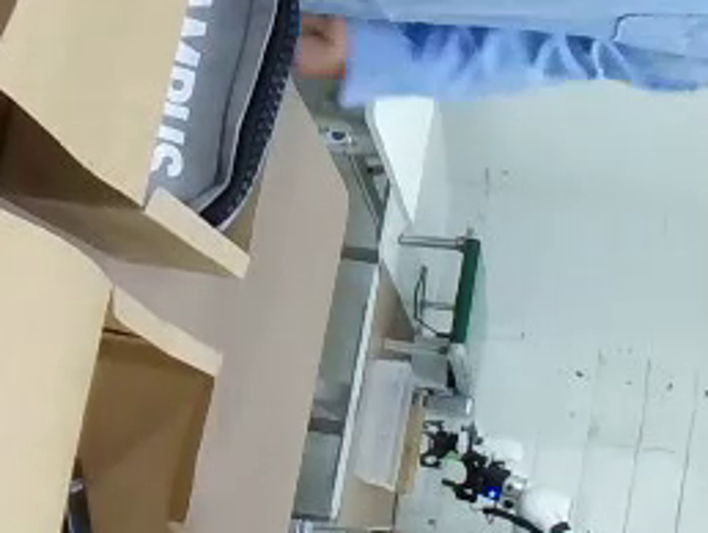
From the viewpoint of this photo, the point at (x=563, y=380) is 360 centimetres away.
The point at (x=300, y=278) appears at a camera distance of 109 centimetres.
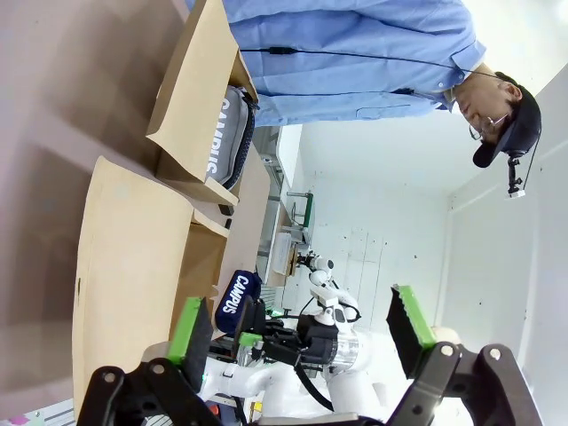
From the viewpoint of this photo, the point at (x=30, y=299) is 25 centimetres away.
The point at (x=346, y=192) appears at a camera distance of 371 centimetres.
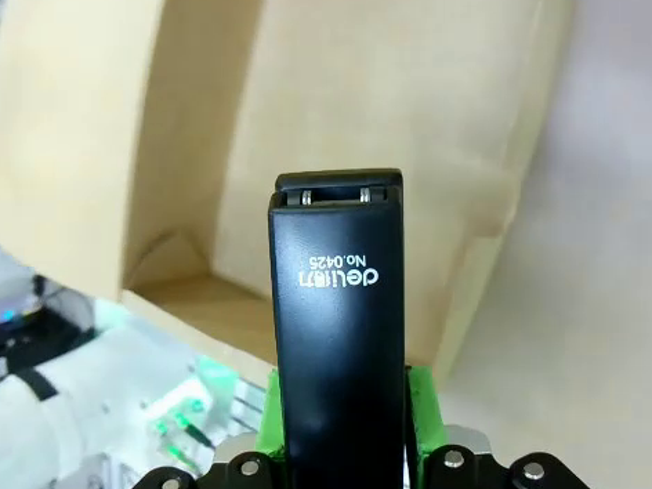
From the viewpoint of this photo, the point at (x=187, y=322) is 26 centimetres away.
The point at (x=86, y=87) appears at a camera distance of 26 centimetres.
